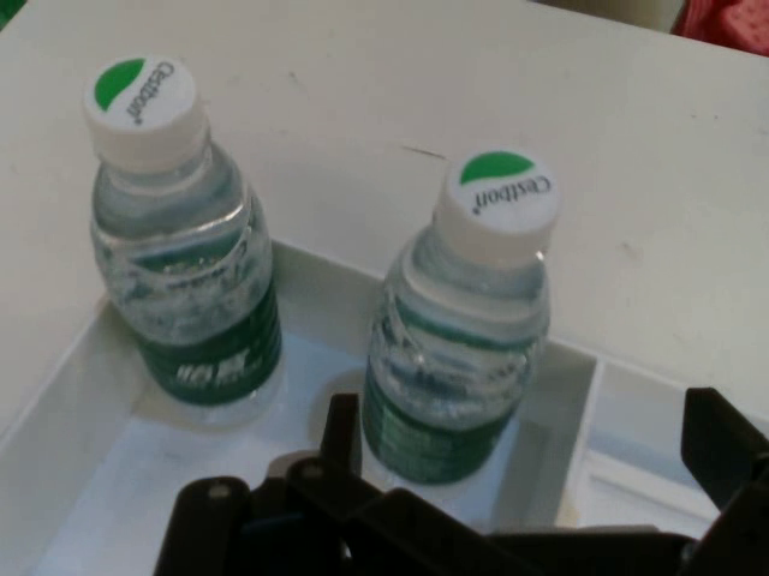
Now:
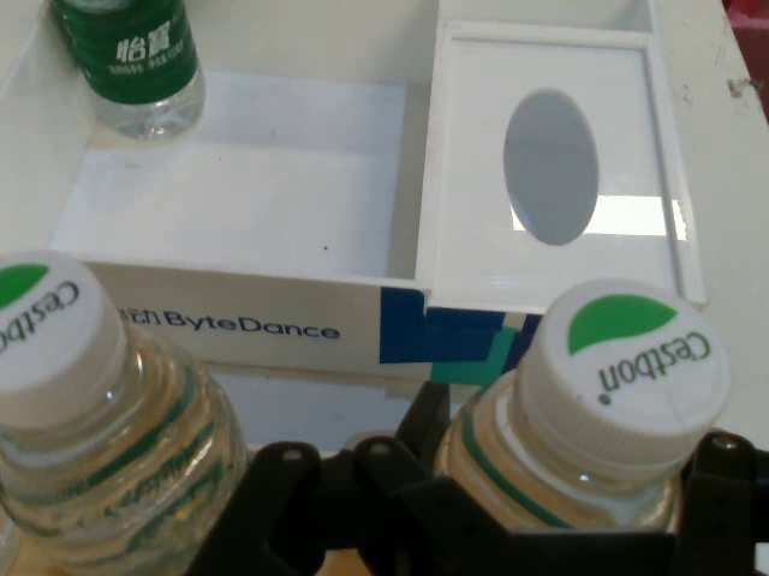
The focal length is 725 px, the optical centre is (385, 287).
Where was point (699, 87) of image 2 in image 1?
out of view
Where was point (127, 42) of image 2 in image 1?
[191, 367]
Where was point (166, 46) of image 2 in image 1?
[240, 368]
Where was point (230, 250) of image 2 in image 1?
out of view
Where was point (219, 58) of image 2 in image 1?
[310, 328]
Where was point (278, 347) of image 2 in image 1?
out of view
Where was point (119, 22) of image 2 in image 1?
[185, 354]
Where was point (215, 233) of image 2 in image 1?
out of view
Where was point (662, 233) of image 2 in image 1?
out of view
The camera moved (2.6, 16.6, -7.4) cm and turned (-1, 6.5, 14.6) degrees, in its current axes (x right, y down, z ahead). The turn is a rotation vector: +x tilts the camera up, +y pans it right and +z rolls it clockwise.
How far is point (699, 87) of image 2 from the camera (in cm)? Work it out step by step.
In image 1: out of view, so can't triangulate
Depth by eye: about 44.5 cm
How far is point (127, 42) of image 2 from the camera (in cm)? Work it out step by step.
In image 1: (191, 367)
Lens distortion: small
With the camera's turn undone = (191, 367) rotated by (1, -6.5, -14.6) degrees = (127, 415)
Disparity in y = 415 - 42 = 373 px
Pixels from centre = 415 - 287 = 128 px
Depth = (focal length * move down - pixels from centre * move ahead) / disparity = (725 * 16.6 - 128 * (-7.4)) / 373 = (12035 - (-947.2)) / 373 = 12982.2 / 373 = 34.8 cm
